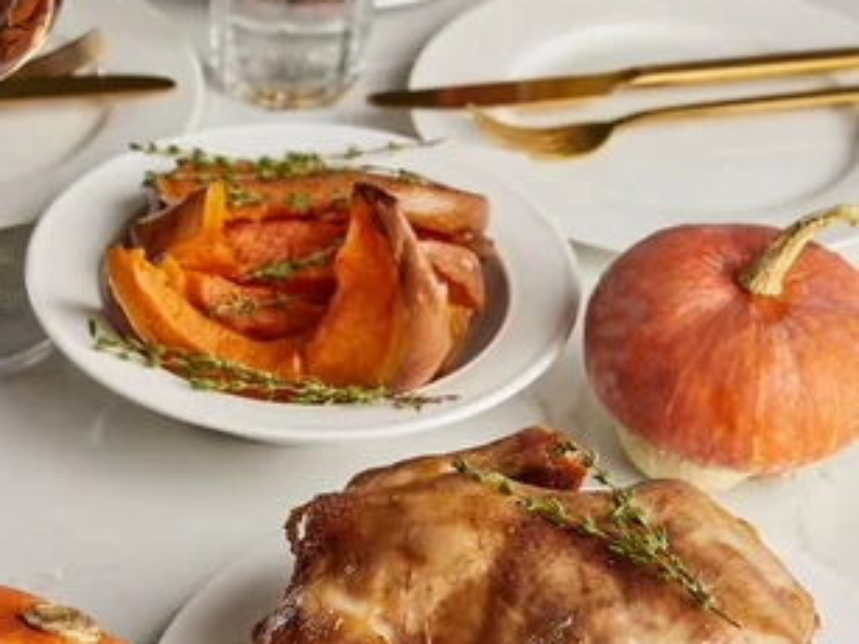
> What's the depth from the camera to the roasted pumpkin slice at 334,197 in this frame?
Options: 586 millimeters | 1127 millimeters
1127 millimeters
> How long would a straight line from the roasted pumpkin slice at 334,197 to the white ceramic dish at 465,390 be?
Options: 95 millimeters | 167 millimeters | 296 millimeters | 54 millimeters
95 millimeters
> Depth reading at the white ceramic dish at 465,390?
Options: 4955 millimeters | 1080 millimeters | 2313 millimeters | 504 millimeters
1080 millimeters
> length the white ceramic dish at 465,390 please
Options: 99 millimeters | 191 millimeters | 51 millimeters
191 millimeters
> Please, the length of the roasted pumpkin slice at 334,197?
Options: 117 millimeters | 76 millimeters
117 millimeters
